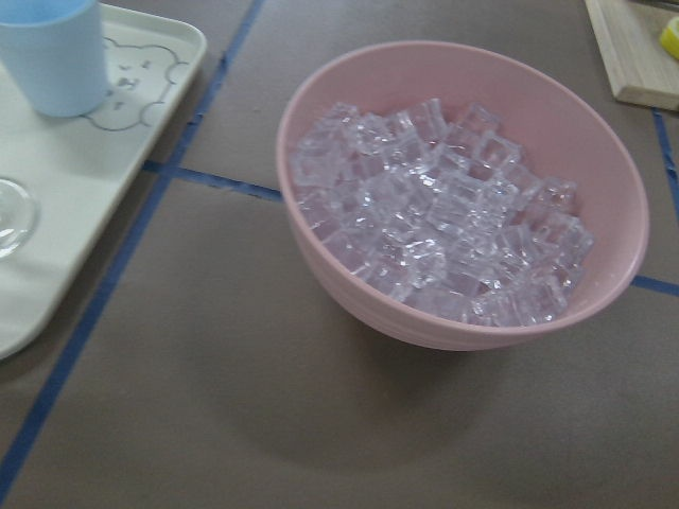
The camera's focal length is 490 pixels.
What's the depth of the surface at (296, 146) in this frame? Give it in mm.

274 mm

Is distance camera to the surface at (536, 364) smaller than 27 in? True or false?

True

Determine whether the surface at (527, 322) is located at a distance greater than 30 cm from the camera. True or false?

False

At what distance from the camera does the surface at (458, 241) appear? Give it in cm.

27.9 cm

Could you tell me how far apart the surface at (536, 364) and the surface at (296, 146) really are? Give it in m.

0.198 m

